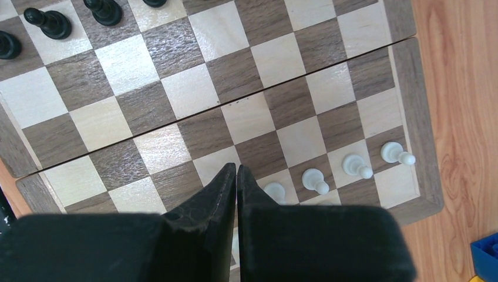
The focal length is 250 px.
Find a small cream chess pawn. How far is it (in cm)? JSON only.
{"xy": [393, 154], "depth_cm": 18.3}
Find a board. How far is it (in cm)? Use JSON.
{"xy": [97, 86], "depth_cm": 15.8}
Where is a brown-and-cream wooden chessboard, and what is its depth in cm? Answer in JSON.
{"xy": [273, 85], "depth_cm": 17.1}
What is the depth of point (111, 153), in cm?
16.6
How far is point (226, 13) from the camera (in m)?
0.16
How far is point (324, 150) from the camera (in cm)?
18.4
